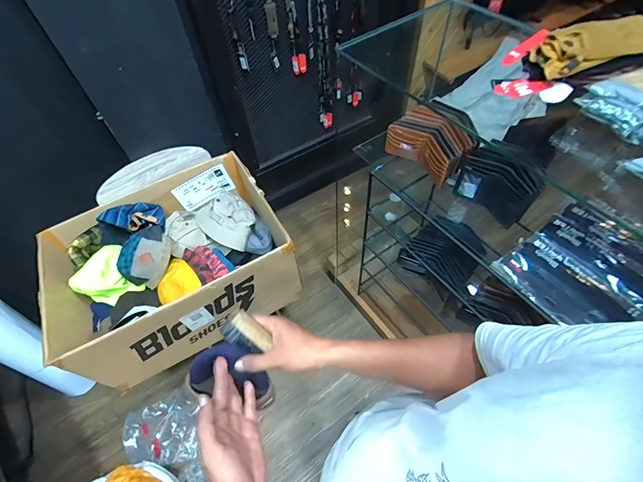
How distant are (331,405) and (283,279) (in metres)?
0.691

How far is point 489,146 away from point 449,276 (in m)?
0.426

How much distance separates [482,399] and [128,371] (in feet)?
3.366

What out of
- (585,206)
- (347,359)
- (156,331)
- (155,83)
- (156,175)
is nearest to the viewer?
(347,359)

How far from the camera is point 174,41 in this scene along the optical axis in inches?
38.81

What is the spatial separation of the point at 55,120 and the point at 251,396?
1.167 meters

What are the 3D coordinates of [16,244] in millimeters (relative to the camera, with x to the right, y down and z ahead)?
(-1128, 14, 1186)

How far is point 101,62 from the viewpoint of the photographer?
92.0cm

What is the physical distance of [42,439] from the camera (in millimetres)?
1306

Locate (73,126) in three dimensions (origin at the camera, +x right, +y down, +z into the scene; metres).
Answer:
(-0.838, -0.384, 1.107)

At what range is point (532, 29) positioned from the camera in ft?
7.182

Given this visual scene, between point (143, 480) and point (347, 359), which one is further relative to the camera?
point (143, 480)

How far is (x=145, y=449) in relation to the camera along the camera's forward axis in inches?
51.72

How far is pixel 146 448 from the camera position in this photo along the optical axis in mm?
1318

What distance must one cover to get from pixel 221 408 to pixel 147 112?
1005mm

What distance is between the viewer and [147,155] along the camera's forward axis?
1136 millimetres

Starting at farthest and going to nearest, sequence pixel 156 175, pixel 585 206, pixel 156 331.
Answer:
1. pixel 156 175
2. pixel 156 331
3. pixel 585 206

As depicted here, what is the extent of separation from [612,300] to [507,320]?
0.298 metres

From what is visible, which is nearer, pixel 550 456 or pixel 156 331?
pixel 550 456

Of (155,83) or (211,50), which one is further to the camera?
(211,50)

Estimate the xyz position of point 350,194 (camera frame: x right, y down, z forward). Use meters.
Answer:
(0.172, -0.281, 2.062)

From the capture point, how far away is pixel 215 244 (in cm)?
113.5

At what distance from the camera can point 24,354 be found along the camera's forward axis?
3.779 feet
